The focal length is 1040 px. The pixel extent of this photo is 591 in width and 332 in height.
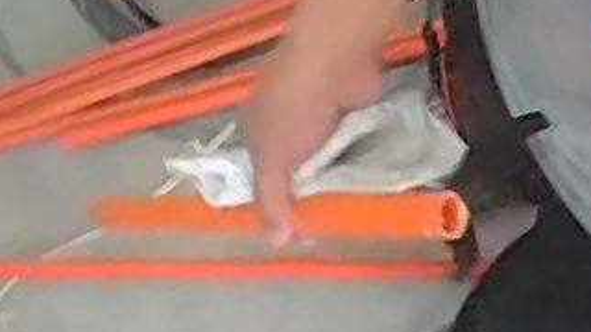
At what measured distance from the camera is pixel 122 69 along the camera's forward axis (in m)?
1.54

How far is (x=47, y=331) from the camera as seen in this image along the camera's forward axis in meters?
1.44

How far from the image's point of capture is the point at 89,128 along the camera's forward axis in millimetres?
1535

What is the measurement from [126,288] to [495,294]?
26.38 inches

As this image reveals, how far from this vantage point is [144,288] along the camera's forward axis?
1468mm

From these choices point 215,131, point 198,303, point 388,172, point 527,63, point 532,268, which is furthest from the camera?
point 215,131

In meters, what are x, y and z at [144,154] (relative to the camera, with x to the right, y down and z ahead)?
(-0.224, -0.018, 1.581)

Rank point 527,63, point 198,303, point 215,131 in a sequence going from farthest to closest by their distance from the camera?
point 215,131, point 198,303, point 527,63

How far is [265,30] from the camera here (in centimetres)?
153.6

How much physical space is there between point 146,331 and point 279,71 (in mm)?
902

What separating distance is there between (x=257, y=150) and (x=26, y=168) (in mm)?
1063

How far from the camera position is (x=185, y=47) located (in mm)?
1539

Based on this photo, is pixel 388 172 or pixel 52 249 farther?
pixel 52 249

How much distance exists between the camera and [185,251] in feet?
4.88

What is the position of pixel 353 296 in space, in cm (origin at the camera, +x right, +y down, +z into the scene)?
(7.8, 17.3, 138.5)

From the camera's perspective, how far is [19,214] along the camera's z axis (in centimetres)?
157.8

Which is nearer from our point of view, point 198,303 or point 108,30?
point 198,303

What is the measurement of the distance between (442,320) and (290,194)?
2.785ft

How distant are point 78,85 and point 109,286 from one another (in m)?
0.30

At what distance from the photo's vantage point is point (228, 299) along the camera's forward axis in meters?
1.42

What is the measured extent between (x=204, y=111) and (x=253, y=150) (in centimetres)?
93.4

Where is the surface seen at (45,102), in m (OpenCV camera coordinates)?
(-0.363, -0.093, 1.545)

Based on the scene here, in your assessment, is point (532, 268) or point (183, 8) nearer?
point (532, 268)
